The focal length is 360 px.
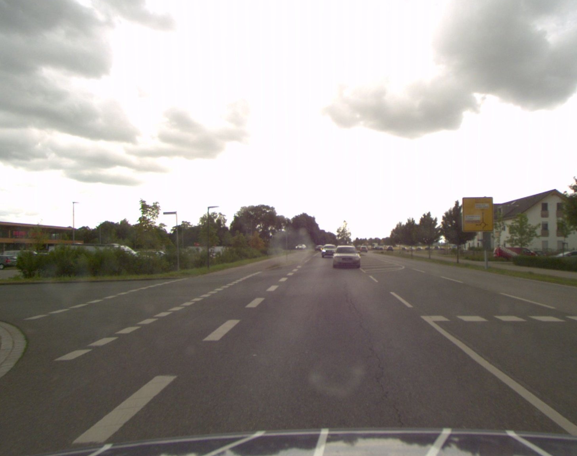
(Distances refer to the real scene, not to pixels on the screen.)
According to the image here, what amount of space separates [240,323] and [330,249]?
114ft

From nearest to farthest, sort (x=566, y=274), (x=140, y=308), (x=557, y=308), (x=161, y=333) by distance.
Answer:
(x=161, y=333) → (x=557, y=308) → (x=140, y=308) → (x=566, y=274)

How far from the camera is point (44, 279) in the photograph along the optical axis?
19.6 metres

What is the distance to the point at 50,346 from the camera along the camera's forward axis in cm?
671

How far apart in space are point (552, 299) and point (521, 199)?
59.2 metres

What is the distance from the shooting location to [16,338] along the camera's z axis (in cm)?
751

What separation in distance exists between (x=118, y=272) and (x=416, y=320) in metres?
21.6

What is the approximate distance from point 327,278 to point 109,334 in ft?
35.6

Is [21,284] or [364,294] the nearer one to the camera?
[364,294]

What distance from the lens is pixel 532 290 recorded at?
12.2 m

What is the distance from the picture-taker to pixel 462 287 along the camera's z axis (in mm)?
12834

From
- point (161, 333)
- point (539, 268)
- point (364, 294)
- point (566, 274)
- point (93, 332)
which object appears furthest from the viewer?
point (539, 268)

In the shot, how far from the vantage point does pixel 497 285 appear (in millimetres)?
13672

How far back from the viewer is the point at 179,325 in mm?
7683

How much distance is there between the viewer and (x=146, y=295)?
12.9 metres

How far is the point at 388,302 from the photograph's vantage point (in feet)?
32.1

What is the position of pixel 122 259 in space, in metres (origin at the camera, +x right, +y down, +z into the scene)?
(-10.14, 2.05, 23.62)

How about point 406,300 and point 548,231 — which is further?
point 548,231

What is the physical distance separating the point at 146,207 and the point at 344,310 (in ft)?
67.0

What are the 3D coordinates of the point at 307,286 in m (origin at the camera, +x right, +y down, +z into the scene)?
(0.80, 2.26, 13.67)

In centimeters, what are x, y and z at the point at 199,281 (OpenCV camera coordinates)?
(-403, 256, 1719)

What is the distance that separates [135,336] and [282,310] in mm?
3408

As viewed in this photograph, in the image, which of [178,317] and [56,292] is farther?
[56,292]
